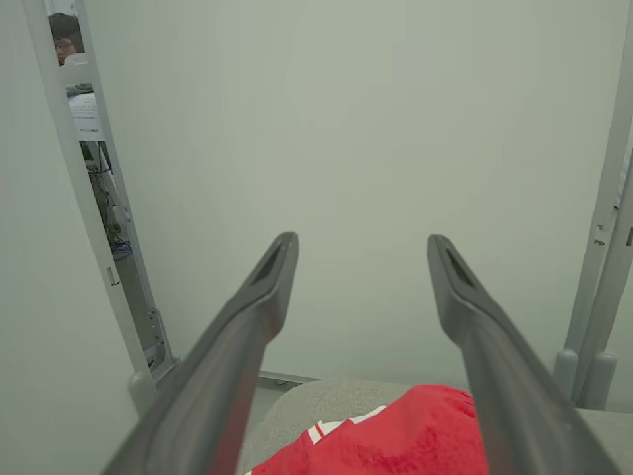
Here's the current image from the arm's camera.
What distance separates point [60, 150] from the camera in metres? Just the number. 0.486
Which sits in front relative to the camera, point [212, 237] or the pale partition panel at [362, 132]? pale partition panel at [362, 132]
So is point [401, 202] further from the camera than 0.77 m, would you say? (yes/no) no
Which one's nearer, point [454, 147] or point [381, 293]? point [454, 147]
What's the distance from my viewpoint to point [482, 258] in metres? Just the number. 0.568
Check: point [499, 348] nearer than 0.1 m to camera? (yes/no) yes
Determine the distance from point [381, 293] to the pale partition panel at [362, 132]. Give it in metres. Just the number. 0.324
